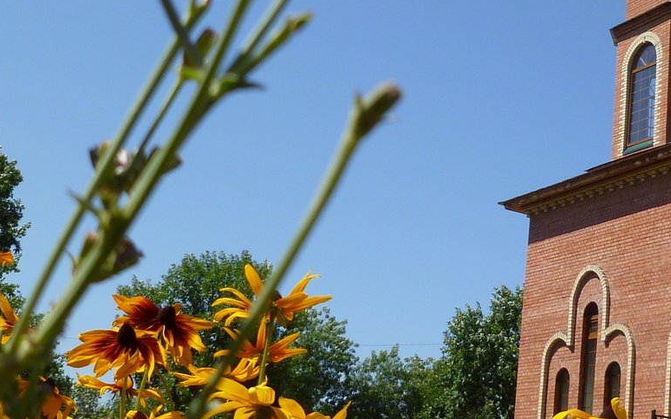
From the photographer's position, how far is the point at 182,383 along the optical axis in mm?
2554

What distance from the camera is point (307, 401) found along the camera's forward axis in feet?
150

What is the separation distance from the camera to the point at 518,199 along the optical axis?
81.3 feet

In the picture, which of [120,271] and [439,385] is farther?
[439,385]

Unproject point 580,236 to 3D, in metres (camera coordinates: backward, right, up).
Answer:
(-23.02, 4.62, -0.51)

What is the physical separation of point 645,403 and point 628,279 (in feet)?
7.52

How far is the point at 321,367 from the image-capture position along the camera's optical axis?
1806 inches

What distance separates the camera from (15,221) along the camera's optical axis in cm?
2882

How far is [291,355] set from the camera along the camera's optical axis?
3.01 meters

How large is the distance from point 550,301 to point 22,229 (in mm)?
12334

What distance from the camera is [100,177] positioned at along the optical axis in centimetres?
54

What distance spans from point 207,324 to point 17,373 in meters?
2.20

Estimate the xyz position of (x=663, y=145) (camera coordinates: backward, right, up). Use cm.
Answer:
(-2164, 587, 115)

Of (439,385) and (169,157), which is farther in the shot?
(439,385)

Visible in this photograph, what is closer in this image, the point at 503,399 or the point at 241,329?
the point at 241,329

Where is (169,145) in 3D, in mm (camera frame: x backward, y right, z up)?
(-519, -69, 27)

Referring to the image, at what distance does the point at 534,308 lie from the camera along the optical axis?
24.1m

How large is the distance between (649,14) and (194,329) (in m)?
22.4

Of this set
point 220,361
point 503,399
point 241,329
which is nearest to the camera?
point 241,329

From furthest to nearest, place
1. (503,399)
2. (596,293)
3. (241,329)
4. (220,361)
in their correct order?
(503,399) → (596,293) → (220,361) → (241,329)

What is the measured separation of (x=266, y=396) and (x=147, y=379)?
281 mm

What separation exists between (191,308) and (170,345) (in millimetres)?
46483

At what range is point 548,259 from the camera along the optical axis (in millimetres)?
23878
